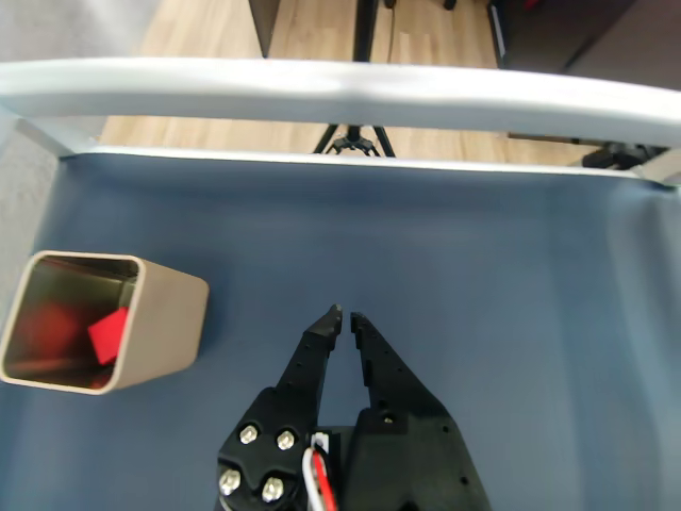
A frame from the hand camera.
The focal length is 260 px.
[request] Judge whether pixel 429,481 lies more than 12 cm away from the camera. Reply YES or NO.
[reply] NO
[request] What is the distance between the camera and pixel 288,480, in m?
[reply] about 0.068 m
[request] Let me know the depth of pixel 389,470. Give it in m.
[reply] about 0.066 m
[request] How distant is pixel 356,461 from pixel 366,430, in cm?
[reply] about 0.9 cm
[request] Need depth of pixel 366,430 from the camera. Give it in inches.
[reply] about 2.9 in
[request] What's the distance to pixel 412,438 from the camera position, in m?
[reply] about 0.073 m
